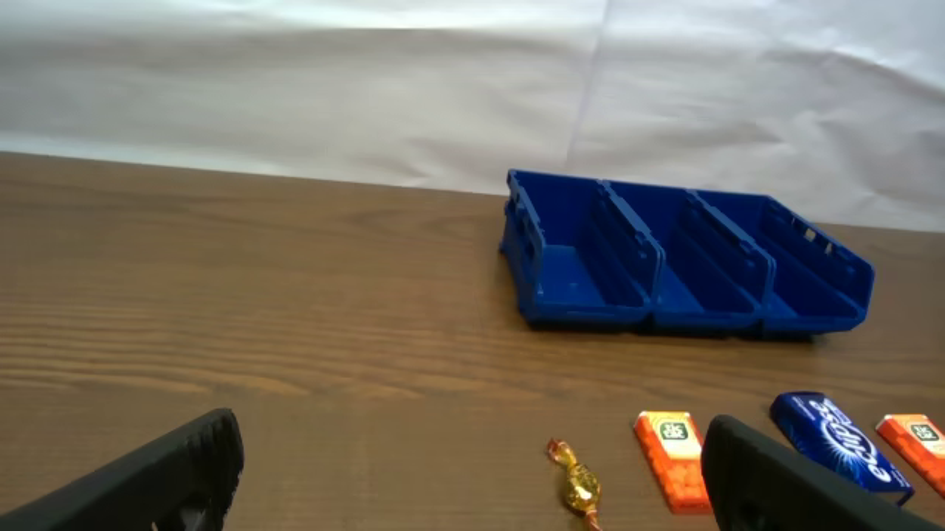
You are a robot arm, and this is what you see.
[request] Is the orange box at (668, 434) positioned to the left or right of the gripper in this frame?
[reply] Right.
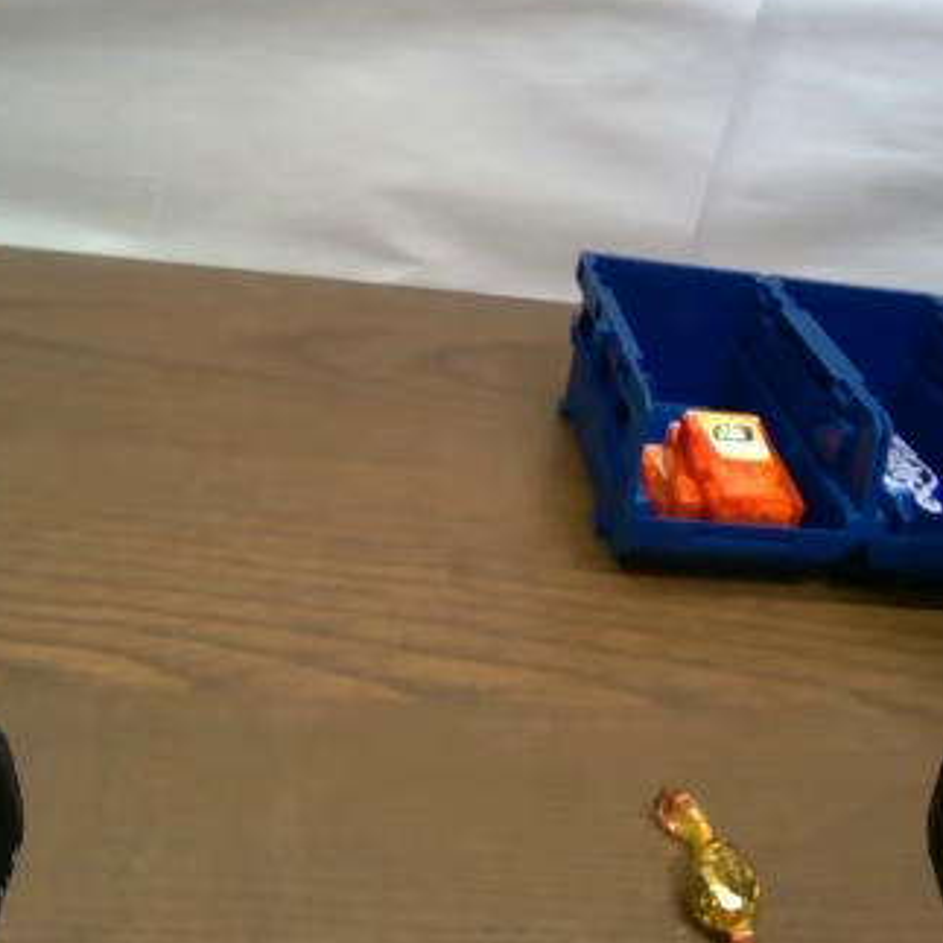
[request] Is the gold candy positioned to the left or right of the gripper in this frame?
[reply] Right.
